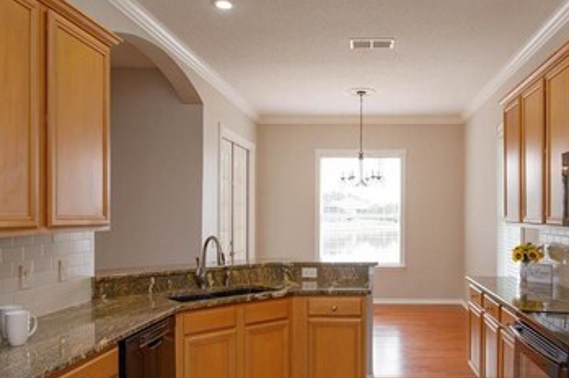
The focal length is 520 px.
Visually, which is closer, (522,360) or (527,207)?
(522,360)

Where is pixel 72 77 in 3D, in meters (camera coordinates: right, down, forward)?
(-1.00, -0.53, 2.76)

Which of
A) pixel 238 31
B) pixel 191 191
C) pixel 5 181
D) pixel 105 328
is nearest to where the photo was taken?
pixel 5 181

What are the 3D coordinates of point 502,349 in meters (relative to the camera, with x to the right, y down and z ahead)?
(1.41, 1.04, 3.11)

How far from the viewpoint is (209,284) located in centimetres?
394

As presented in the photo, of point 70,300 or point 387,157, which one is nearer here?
point 70,300

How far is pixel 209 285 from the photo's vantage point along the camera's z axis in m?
3.93

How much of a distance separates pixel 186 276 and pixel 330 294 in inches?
41.6

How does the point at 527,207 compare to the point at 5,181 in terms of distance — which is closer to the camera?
the point at 5,181

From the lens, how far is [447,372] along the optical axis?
4.57m

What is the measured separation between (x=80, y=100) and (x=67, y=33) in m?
0.31

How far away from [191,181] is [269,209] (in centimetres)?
302

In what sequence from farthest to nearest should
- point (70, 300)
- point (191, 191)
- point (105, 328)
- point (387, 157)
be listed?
point (387, 157)
point (191, 191)
point (70, 300)
point (105, 328)

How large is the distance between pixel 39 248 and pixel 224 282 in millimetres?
1334

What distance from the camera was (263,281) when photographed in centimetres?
410

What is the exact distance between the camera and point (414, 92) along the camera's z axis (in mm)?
6609

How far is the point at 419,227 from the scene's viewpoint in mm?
8219

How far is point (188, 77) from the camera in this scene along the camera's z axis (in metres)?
5.33

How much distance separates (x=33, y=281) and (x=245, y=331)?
1291mm

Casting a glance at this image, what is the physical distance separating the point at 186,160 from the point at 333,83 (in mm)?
1979

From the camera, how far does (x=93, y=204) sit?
296cm

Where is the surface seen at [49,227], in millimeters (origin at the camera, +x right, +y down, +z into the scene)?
(-1051, 187, 2557)

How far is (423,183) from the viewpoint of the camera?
8.24 meters
